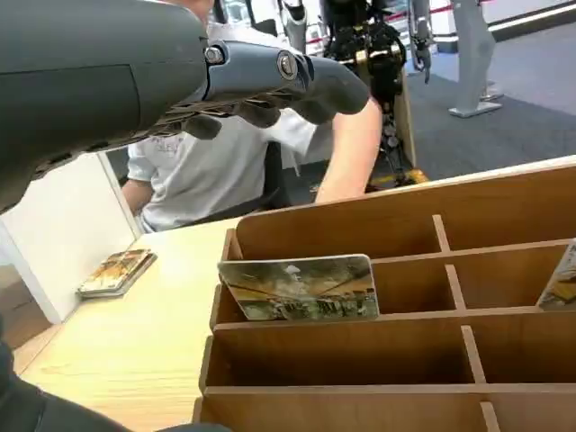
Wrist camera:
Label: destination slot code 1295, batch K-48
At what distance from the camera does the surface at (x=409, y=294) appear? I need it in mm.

~165 mm

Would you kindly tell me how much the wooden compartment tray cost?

I'm sorry, but the photo can't show what the wooden tray cost.

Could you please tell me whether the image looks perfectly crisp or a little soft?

A little soft

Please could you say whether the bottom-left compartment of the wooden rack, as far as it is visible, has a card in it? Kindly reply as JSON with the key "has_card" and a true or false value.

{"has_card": false}

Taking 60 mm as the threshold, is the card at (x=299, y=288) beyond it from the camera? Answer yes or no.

Yes

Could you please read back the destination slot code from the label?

1295

